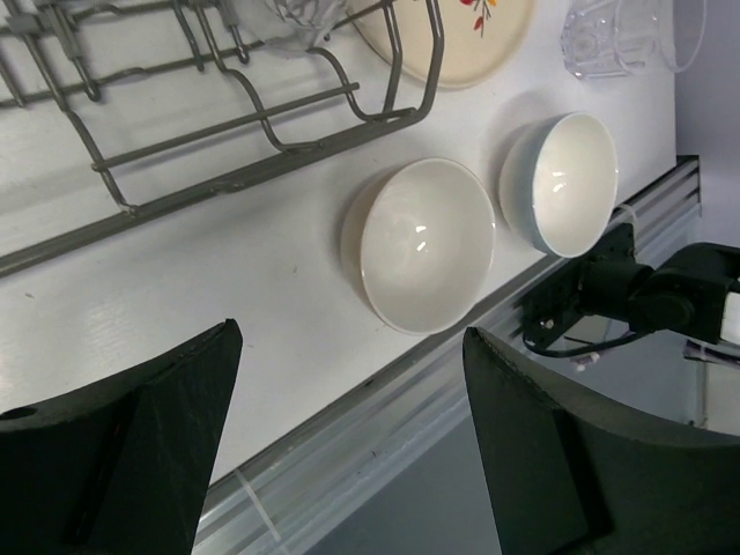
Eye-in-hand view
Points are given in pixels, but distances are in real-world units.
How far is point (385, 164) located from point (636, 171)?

37.6 cm

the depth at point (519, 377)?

9.8 cm

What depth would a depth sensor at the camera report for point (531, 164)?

34.8 cm

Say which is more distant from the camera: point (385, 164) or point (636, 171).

point (636, 171)

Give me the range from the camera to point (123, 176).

24.5 cm

